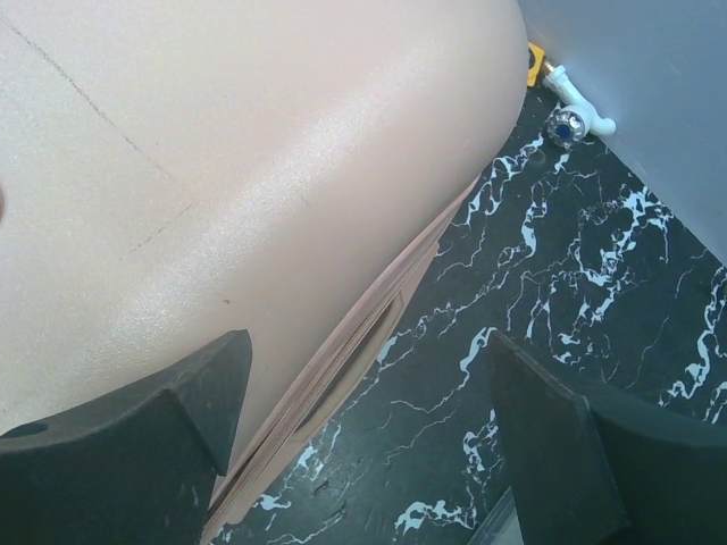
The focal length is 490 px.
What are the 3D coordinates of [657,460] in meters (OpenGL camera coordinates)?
(0.036, -0.023, -0.059)

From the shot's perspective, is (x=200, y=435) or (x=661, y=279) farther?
(x=661, y=279)

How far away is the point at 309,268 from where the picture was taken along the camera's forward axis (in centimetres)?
16.5

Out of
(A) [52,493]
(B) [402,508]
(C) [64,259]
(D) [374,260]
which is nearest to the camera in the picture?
(A) [52,493]

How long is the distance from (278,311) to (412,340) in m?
0.258

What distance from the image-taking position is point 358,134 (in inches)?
6.85

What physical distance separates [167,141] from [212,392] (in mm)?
84

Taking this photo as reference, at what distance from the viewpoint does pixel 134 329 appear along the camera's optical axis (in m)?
0.140

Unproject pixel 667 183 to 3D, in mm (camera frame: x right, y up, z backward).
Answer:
(339, 99, -538)

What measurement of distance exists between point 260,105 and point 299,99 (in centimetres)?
1.4

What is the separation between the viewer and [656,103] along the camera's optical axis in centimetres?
49.6

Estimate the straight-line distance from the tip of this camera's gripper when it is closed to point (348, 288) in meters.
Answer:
0.032

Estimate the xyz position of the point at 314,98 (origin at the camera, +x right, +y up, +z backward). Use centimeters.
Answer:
(-1.7, 6.1, -17.2)

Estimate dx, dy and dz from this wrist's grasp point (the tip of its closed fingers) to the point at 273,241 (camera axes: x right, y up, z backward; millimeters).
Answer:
(-30, 30, -9)

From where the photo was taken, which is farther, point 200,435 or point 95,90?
point 95,90

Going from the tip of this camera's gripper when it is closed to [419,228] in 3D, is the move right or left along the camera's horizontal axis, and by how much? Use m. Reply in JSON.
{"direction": "right", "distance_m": 0.021}

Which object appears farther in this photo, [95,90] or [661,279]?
[661,279]

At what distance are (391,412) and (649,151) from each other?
0.408m

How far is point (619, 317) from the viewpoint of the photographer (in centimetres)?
47.6

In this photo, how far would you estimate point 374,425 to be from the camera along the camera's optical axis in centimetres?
37.3

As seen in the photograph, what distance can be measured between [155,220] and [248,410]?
0.065 m

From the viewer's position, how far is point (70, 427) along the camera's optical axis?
2.99 inches

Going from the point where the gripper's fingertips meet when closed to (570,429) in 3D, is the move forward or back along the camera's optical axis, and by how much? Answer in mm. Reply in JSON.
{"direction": "back", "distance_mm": 64}

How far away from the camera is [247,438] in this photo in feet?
0.522

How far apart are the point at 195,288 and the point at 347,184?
6.1 centimetres

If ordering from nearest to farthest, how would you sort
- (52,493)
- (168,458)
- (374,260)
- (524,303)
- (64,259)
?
(52,493), (168,458), (64,259), (374,260), (524,303)

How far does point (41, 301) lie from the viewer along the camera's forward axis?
13.5 cm
